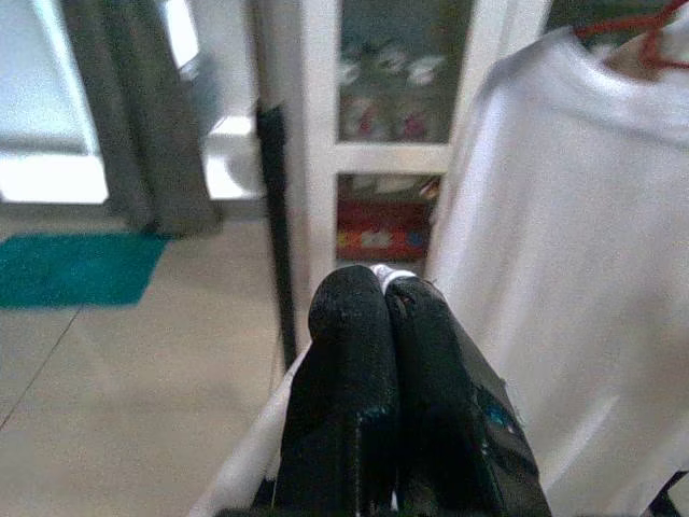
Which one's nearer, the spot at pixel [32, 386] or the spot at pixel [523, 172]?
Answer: The spot at pixel [523, 172] is nearer the lens.
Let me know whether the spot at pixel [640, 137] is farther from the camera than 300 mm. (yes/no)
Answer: Yes
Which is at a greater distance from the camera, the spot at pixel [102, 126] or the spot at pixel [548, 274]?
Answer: That's the spot at pixel [102, 126].
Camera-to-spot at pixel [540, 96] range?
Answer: Looks like 427 mm.
